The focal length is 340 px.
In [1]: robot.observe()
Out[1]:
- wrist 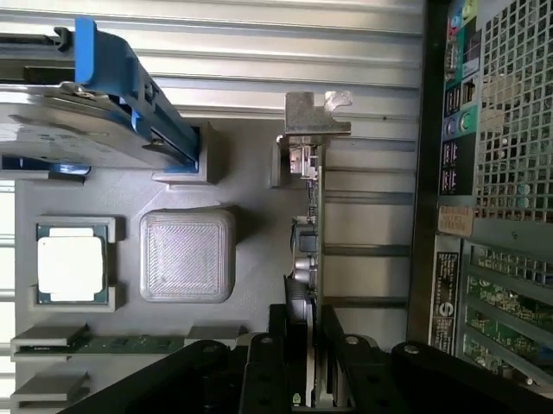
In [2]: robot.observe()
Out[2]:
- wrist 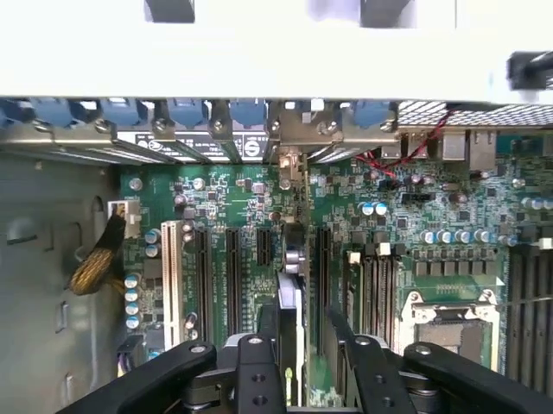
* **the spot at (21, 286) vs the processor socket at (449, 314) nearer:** spot at (21, 286)
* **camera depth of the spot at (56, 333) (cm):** 16.6
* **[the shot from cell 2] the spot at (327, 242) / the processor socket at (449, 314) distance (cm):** 10.6
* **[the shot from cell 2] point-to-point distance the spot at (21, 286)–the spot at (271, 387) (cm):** 12.5
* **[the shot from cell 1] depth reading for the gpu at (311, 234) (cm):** 14.5
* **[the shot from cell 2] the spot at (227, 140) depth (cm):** 12.5
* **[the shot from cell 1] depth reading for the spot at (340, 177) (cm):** 25.1
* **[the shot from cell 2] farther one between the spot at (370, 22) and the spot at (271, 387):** spot at (370, 22)
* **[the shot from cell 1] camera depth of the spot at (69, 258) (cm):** 22.2
